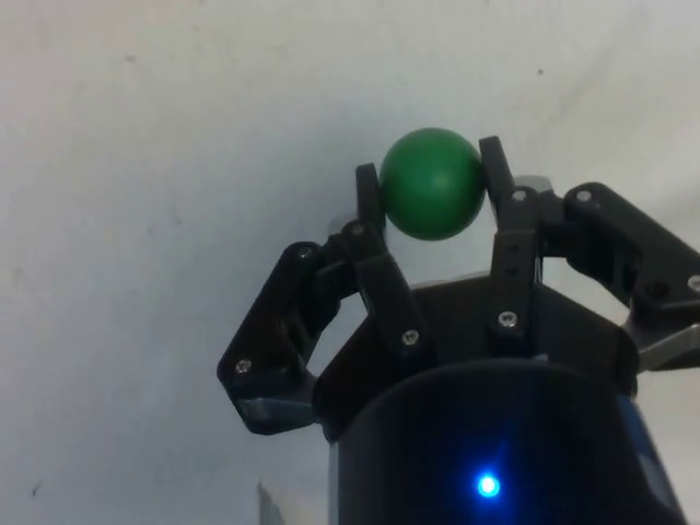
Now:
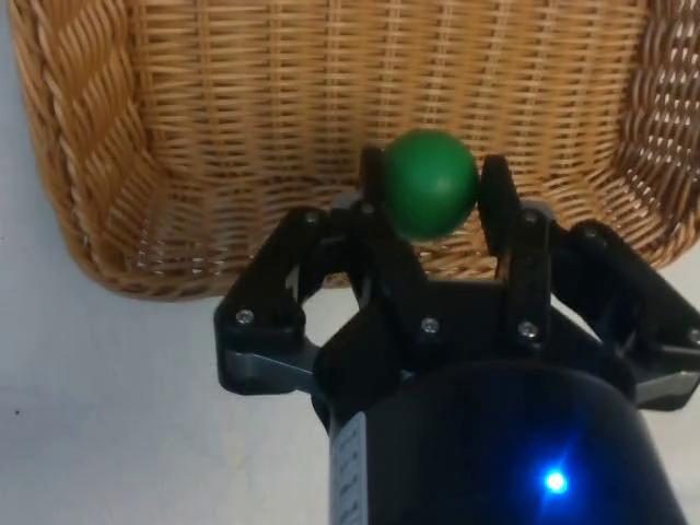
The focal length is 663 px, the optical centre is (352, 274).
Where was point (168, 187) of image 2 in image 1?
out of view
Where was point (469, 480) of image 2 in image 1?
on the gripper
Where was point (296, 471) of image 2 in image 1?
[86, 284]
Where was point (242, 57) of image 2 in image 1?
out of view
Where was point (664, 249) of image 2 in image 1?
out of view
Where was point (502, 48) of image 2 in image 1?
out of view
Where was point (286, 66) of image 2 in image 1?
out of view
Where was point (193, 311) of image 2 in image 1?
out of view
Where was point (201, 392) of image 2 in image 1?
out of view
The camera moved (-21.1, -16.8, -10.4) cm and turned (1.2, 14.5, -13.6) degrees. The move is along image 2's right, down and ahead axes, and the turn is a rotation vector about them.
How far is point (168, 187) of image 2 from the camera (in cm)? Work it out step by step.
Same point in image 1: out of view, so can't triangulate
Estimated depth ≈ 31.0 cm
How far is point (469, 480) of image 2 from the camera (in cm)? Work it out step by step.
Same point in image 1: it moves with the camera, so can't triangulate
Estimated depth ≈ 10.3 cm
